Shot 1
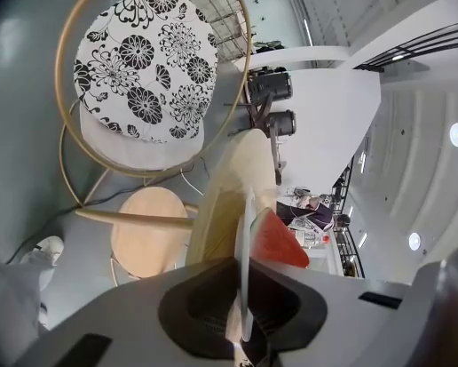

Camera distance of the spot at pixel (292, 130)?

2.74 m

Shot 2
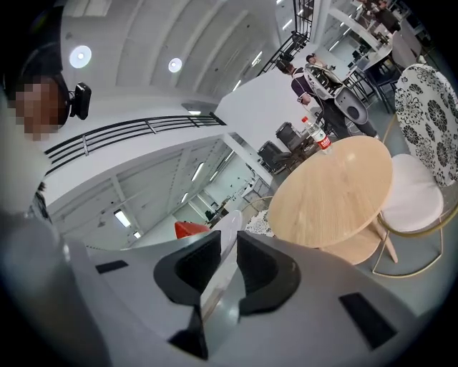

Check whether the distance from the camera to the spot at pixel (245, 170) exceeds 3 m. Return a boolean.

true

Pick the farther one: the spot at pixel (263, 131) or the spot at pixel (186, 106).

the spot at pixel (186, 106)

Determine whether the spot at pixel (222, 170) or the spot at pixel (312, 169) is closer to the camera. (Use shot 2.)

the spot at pixel (312, 169)

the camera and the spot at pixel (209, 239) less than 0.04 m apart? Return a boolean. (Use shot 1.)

false

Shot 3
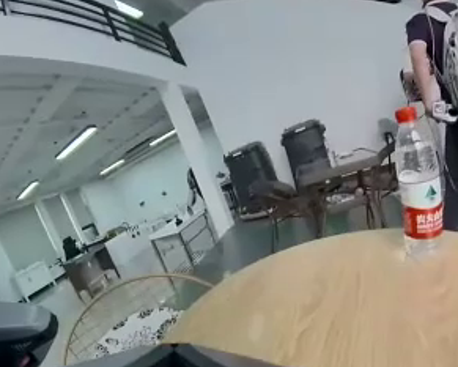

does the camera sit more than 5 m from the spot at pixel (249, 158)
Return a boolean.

false

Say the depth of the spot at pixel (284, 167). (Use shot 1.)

3.49 m

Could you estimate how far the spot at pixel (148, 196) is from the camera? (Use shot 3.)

5.30 m

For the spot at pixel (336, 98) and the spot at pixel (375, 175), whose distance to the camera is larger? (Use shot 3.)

the spot at pixel (336, 98)

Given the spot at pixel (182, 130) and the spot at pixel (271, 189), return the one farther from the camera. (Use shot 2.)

the spot at pixel (271, 189)

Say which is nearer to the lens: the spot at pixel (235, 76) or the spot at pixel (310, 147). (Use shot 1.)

the spot at pixel (235, 76)

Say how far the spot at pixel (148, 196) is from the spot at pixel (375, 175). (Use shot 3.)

4.58 m

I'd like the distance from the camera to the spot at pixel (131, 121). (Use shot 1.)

0.23 m

